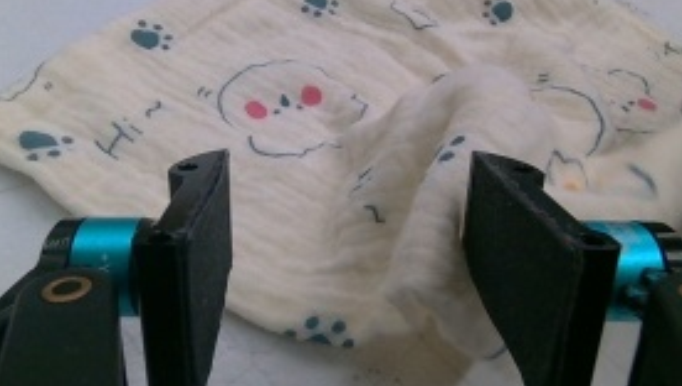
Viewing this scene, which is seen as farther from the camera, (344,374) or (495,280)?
(344,374)

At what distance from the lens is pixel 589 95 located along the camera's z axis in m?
0.23

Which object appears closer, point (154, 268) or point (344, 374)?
point (154, 268)

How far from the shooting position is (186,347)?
0.242 ft

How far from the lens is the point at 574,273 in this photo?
2.77 inches

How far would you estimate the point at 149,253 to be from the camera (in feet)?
0.23

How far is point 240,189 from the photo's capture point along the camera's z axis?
0.545ft

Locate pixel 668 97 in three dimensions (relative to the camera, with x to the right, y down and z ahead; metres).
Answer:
(0.151, -0.044, 0.259)

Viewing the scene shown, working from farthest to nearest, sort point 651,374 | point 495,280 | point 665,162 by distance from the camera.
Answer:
1. point 665,162
2. point 495,280
3. point 651,374

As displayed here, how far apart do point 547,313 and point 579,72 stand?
19.7 cm

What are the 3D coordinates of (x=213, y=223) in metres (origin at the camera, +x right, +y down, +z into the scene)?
(-0.021, 0.005, 0.086)

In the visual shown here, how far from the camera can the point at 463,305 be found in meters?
0.11

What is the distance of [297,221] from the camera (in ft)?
0.54

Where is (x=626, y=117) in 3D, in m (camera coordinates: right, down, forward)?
(0.123, -0.033, 0.241)

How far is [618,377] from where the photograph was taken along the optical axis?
6.29 inches

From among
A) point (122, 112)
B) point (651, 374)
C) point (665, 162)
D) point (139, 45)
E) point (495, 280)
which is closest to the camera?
point (651, 374)

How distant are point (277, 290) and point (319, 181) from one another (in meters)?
0.04

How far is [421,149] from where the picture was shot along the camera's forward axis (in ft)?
0.48

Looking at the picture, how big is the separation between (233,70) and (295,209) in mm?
67

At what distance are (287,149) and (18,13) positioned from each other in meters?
0.12

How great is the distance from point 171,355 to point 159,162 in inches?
4.02

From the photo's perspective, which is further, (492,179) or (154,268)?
(492,179)
